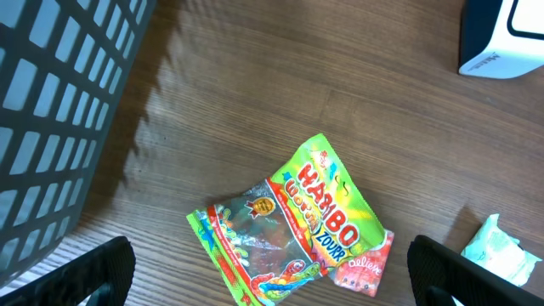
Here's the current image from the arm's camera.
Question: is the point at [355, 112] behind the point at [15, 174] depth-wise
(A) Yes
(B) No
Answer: (A)

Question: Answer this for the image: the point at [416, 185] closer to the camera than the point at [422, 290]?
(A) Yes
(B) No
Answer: (B)

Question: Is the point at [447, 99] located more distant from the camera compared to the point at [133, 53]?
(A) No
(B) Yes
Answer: (B)

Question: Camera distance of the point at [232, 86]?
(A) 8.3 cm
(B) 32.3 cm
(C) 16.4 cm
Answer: (B)

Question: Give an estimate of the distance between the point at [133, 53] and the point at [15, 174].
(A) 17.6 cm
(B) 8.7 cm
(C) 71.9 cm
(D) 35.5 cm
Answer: (A)

